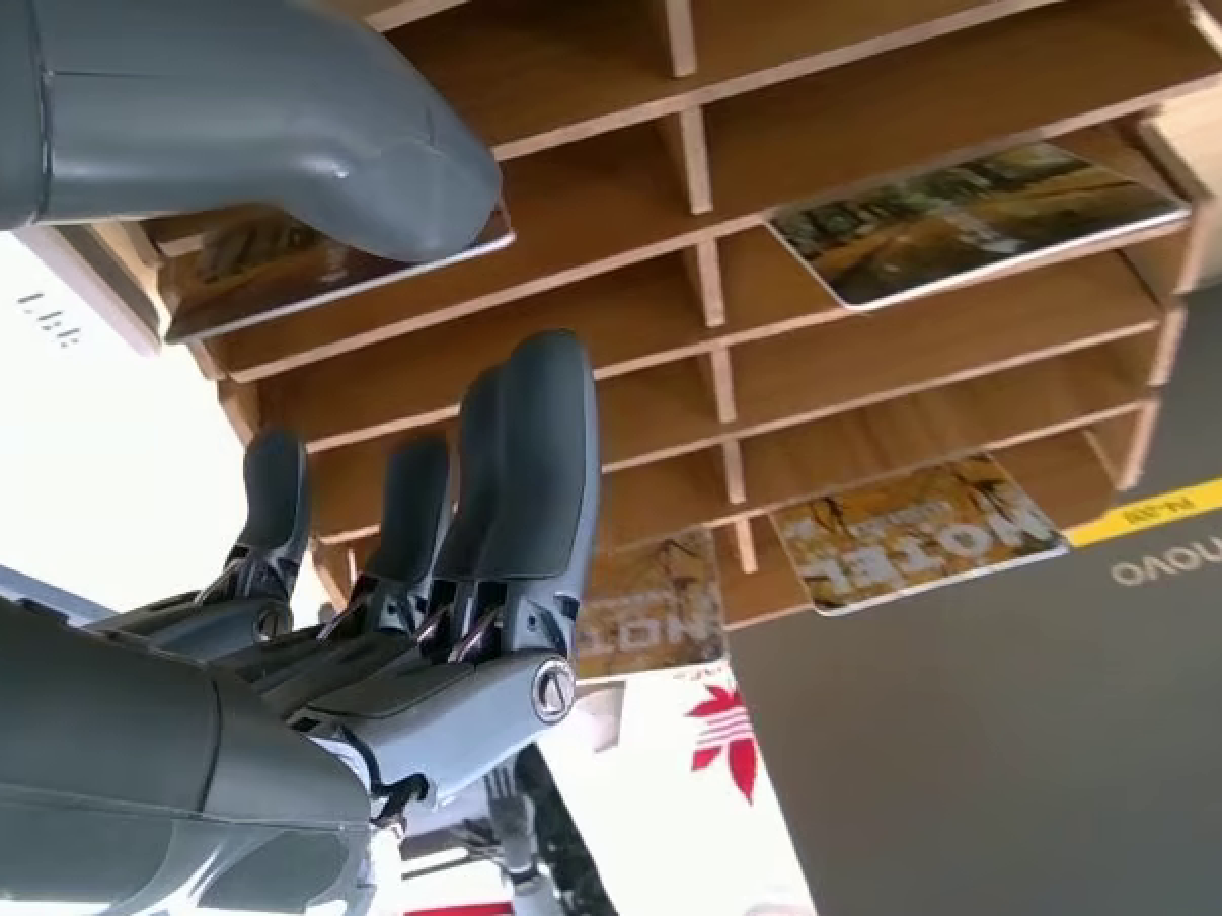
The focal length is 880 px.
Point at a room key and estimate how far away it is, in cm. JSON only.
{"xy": [975, 221], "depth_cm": 14.5}
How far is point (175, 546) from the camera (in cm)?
42.7
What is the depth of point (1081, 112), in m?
0.16
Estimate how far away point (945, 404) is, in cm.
21.4
